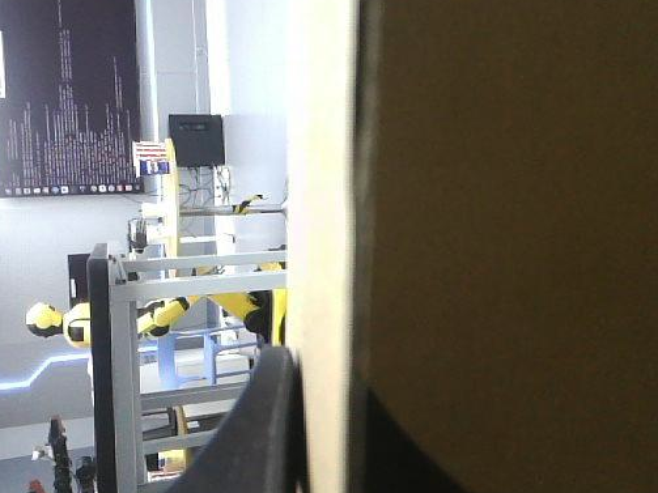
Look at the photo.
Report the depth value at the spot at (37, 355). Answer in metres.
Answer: 6.435 metres.
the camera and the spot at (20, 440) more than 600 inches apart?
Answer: No.
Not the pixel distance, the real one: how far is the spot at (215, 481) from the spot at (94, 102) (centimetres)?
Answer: 667.4 centimetres.
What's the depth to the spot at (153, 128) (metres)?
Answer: 6.343 metres.
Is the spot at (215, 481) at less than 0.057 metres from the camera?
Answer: No.
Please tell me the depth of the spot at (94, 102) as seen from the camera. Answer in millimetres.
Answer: 6186 millimetres.
